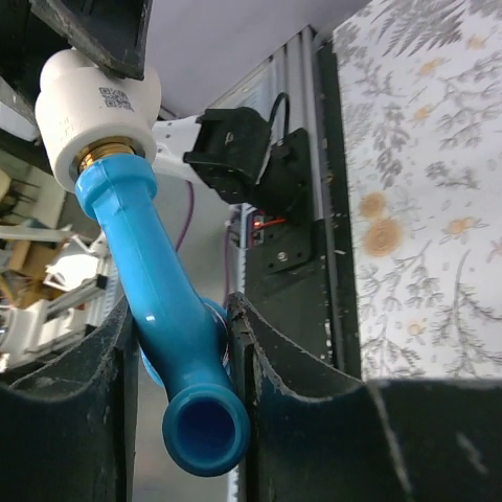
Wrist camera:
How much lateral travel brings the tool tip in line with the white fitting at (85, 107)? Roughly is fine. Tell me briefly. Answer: About 0.03 m left, I think.
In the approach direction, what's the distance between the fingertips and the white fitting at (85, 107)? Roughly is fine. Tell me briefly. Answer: Something like 0.04 m.
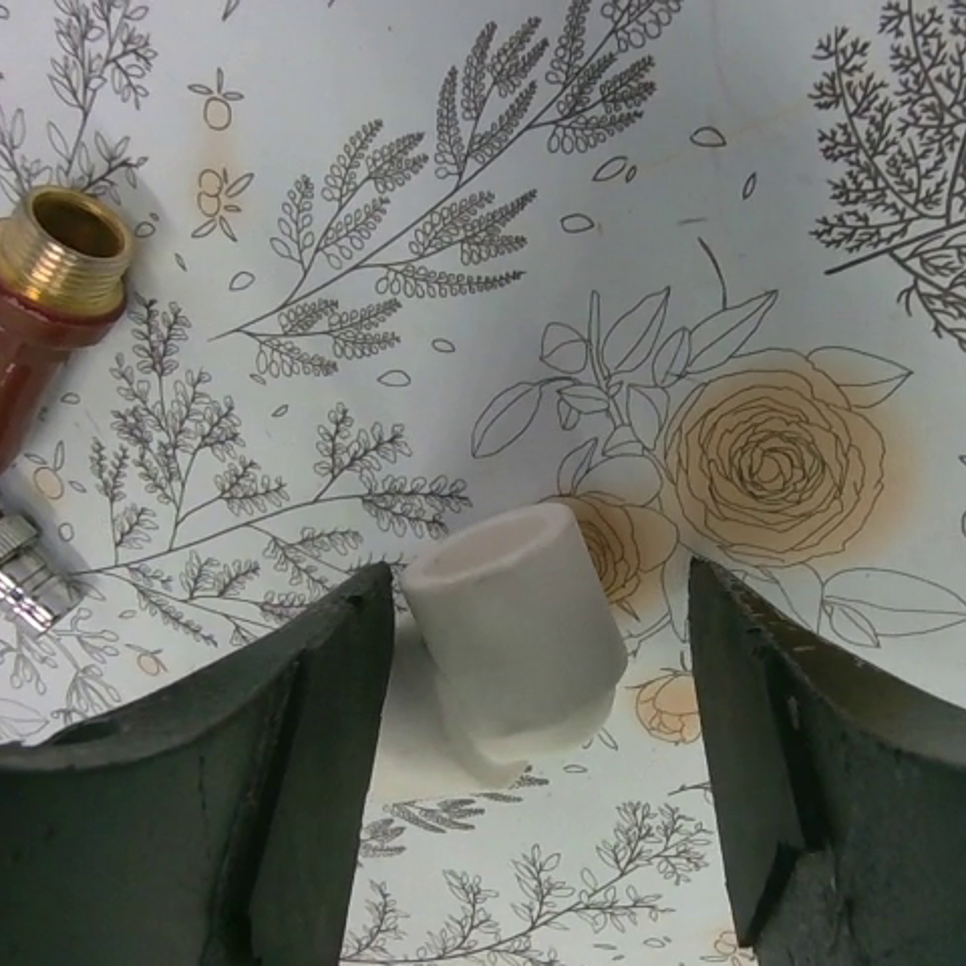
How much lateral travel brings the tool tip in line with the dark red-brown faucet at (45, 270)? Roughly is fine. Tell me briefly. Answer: About 0.09 m left, I think.
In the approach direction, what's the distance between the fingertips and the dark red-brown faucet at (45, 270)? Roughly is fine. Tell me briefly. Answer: Something like 0.04 m.
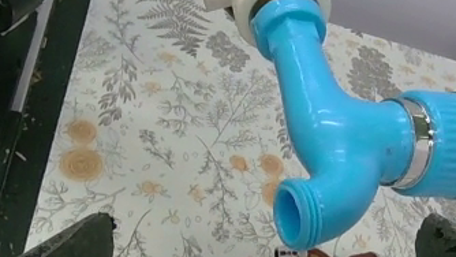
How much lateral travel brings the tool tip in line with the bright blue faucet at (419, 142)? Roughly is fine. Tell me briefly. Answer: About 0.05 m right, I think.
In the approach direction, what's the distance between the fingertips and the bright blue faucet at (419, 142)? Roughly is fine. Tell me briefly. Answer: Something like 0.03 m.
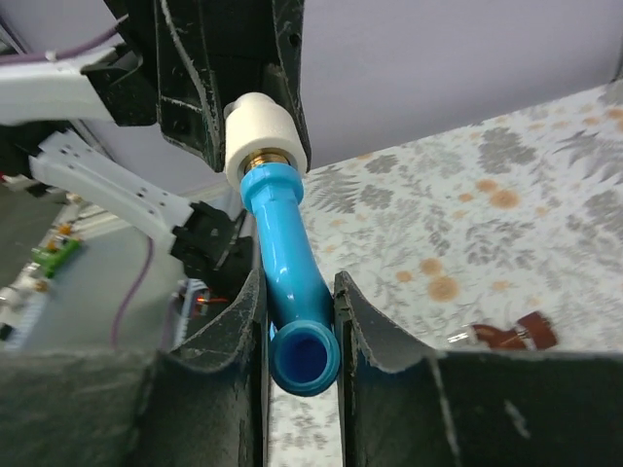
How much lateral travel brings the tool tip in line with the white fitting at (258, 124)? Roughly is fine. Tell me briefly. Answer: About 0.02 m left, I think.
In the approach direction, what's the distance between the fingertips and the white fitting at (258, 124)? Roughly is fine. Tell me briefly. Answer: Something like 0.06 m.
